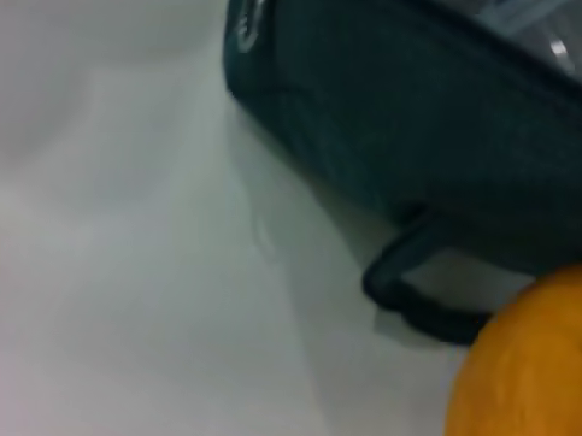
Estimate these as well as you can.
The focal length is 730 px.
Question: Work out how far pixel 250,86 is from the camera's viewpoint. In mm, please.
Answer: ~302 mm.

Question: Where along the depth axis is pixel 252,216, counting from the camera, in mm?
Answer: ~339 mm.

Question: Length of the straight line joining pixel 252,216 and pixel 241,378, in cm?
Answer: ~7.8 cm.

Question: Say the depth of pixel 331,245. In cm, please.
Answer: ~33.8 cm.

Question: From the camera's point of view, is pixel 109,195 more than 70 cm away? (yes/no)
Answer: No.

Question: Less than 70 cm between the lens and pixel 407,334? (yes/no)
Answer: Yes.

